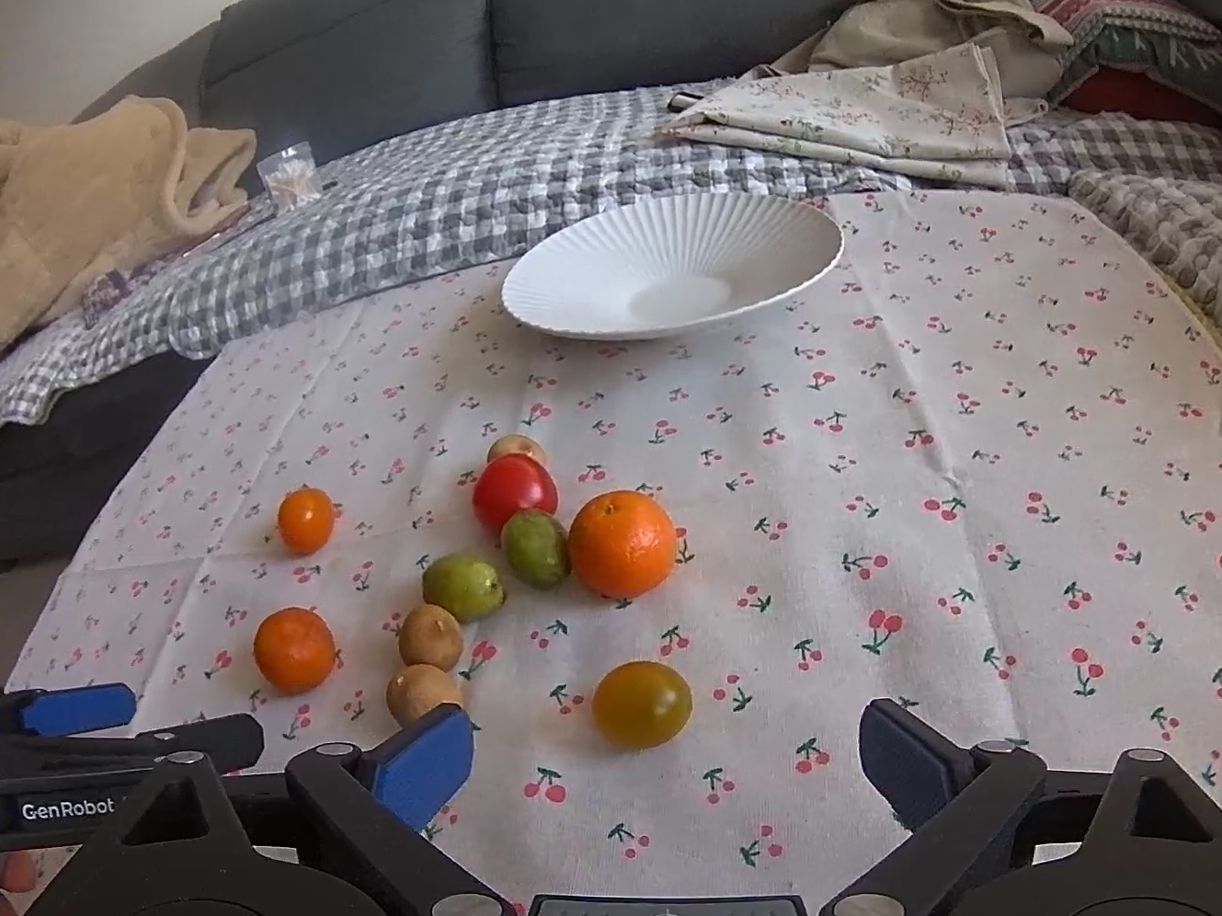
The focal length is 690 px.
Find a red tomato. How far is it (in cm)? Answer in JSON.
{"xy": [514, 491], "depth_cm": 29.1}
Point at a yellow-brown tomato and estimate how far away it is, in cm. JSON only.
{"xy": [643, 702], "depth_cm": 21.3}
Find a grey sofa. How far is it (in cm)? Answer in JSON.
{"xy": [649, 10], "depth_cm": 75.7}
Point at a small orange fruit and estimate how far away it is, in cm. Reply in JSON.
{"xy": [305, 520], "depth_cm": 31.6}
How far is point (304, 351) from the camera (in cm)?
51.0
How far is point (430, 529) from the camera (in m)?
0.317
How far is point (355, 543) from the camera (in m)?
0.326
